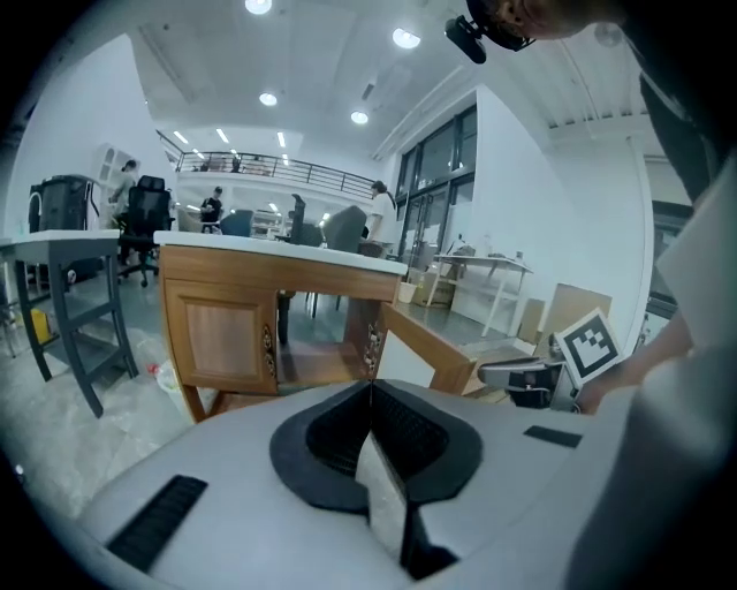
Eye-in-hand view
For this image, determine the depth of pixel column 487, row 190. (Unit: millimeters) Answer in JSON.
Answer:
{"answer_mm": 2238}
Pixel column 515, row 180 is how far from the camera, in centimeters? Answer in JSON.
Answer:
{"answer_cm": 180.3}
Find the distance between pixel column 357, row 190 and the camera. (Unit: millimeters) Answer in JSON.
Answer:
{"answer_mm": 6020}
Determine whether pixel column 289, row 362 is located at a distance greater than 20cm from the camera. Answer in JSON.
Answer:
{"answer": true}
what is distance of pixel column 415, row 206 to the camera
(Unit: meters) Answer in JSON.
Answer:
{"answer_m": 4.616}
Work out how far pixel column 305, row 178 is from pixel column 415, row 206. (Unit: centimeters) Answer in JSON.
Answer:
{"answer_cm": 396.8}
